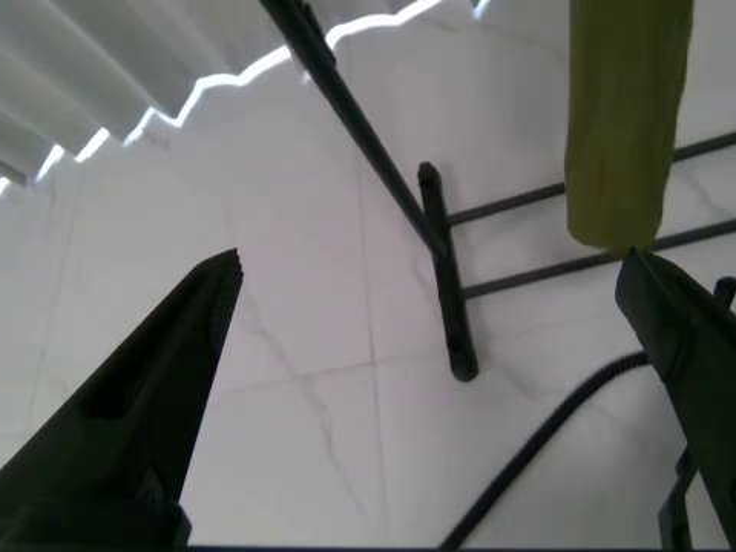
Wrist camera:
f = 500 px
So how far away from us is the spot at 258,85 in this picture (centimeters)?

about 125.7 cm

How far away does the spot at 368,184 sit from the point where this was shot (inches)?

about 39.4 in

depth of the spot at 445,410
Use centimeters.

about 76.4 cm

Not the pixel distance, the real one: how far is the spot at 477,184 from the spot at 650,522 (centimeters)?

about 58.2 cm

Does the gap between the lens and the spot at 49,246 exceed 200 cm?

nope

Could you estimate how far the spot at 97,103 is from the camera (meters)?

about 1.283 m

